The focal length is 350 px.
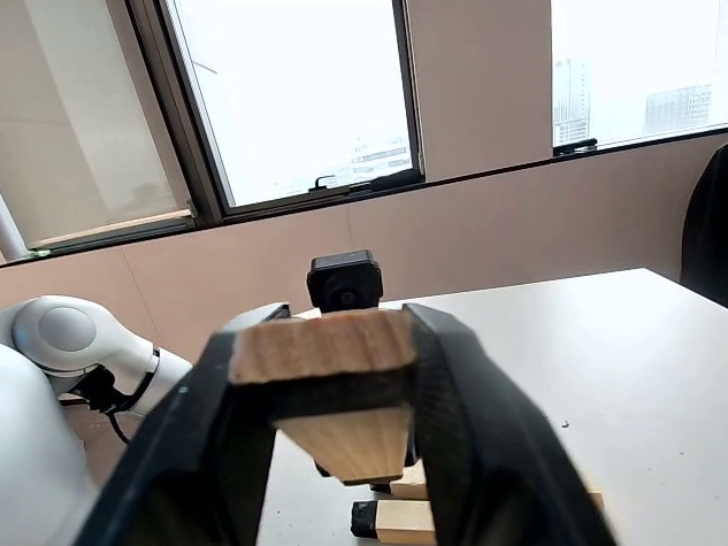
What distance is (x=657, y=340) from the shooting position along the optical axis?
57.0cm

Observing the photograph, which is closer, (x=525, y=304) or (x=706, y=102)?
(x=525, y=304)

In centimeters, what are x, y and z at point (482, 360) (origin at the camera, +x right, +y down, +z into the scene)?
(2.4, 1.8, 7.0)

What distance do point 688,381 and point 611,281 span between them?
1.175 ft

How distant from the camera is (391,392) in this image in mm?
73

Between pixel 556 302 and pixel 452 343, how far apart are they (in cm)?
77.6

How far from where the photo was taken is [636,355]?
546mm

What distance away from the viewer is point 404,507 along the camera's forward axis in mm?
363

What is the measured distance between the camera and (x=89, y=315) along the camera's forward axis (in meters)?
0.296

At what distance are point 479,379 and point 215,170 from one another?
1746 mm

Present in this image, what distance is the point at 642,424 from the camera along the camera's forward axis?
0.426 metres

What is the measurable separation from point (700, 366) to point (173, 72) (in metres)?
1.855

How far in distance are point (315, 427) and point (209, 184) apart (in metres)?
1.722

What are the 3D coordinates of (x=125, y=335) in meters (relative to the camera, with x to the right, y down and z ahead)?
(-0.226, 0.059, 0.324)

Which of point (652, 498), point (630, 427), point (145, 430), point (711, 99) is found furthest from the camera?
point (711, 99)

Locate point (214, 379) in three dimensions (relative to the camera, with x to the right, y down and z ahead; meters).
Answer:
(-0.029, 0.021, 0.067)

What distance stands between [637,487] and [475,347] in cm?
43.5

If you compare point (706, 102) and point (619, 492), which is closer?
point (619, 492)

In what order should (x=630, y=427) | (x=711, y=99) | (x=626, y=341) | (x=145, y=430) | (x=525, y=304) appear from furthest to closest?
(x=711, y=99) → (x=525, y=304) → (x=626, y=341) → (x=630, y=427) → (x=145, y=430)

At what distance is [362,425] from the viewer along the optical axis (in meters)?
0.084

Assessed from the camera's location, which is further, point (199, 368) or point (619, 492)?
point (619, 492)

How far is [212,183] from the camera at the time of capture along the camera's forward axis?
161.0cm

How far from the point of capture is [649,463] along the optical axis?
0.377 metres
